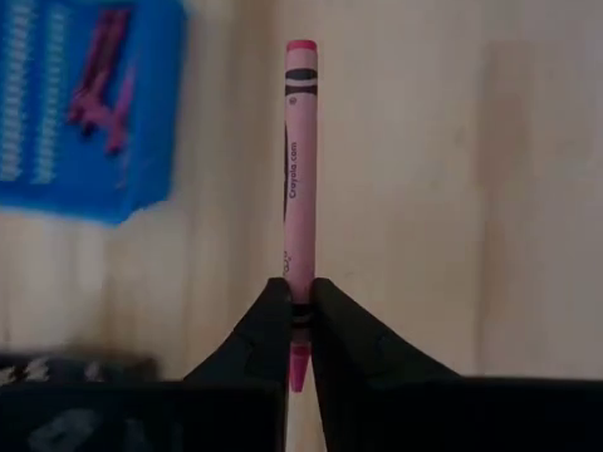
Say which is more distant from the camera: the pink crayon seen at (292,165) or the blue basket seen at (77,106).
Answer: the blue basket
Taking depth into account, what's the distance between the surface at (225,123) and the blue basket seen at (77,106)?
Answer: about 10.5 cm
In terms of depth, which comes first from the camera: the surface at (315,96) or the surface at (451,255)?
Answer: the surface at (315,96)
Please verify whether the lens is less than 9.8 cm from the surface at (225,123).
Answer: no
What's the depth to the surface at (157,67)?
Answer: about 21.5 cm
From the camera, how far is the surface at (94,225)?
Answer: about 26.8 cm
